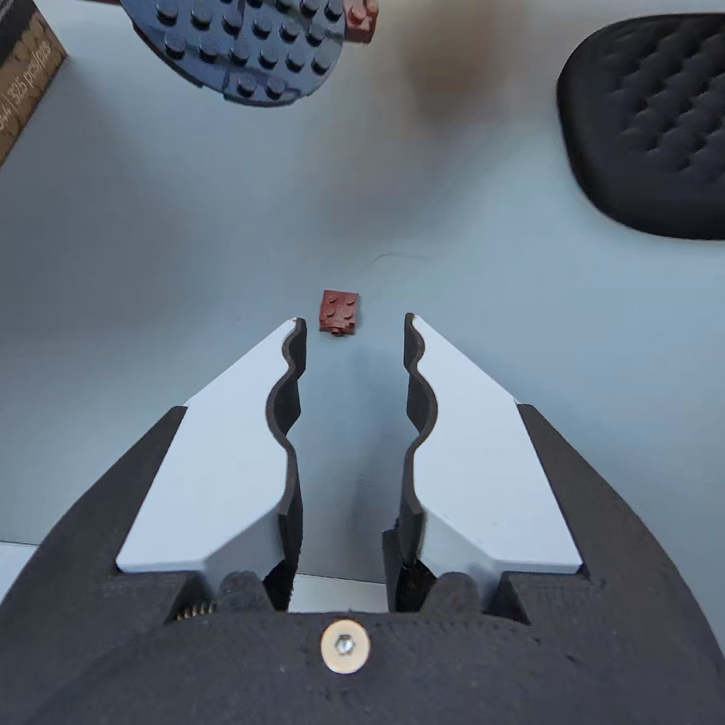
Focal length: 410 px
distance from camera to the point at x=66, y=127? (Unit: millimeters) 214
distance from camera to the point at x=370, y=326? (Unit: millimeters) 185
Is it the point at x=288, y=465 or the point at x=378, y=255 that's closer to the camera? point at x=288, y=465
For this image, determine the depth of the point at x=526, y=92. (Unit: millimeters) 223
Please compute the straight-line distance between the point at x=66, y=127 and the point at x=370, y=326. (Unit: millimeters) 195
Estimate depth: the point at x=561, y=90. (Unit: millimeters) 216
